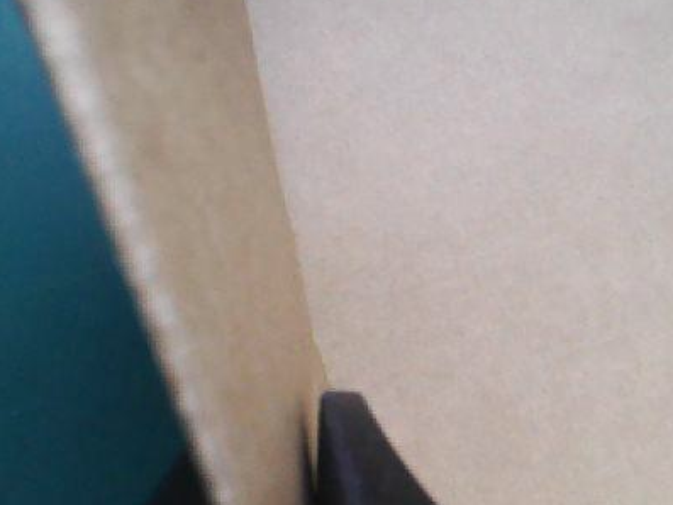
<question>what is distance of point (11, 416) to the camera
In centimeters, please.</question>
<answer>About 18.2 cm from the camera.</answer>
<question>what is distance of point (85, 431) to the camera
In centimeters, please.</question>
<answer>About 18.4 cm from the camera.</answer>
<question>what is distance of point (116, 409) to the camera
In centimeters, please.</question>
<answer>About 18.4 cm from the camera.</answer>
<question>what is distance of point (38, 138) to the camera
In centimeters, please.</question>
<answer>About 17.3 cm from the camera.</answer>
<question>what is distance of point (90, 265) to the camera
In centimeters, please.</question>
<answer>About 17.9 cm from the camera.</answer>
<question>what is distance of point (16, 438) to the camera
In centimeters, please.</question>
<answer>About 18.3 cm from the camera.</answer>
